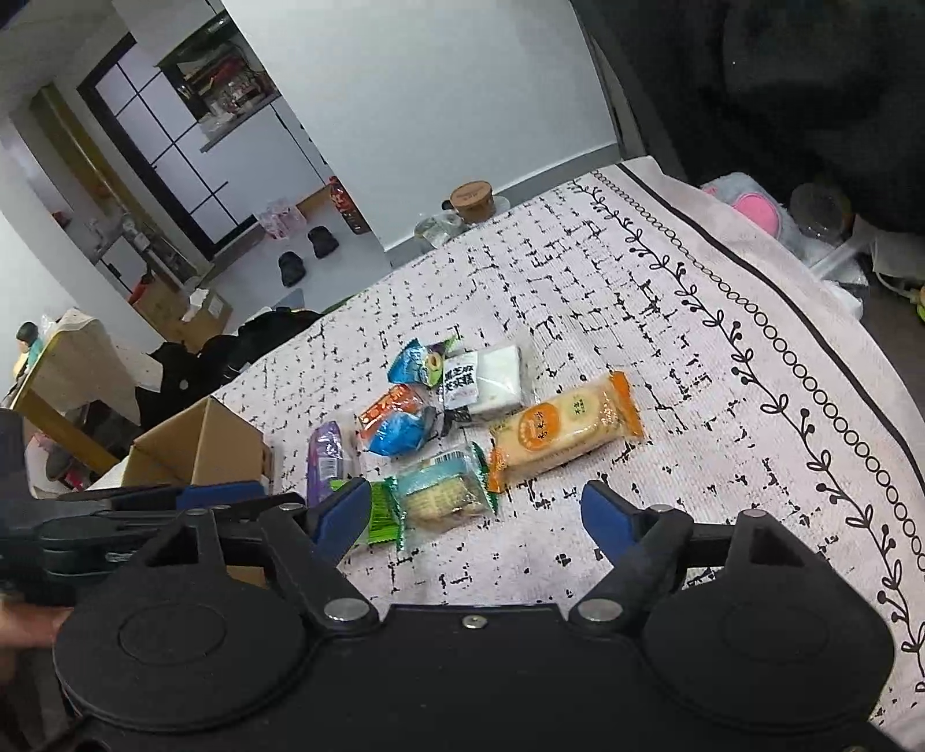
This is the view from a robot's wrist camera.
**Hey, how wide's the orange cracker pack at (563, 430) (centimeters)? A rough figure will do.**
4

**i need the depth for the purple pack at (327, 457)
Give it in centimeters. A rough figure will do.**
33

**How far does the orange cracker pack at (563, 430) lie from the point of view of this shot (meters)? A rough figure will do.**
0.25

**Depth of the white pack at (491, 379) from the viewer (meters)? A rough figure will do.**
0.31

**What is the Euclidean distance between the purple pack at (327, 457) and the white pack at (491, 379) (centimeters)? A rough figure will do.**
15

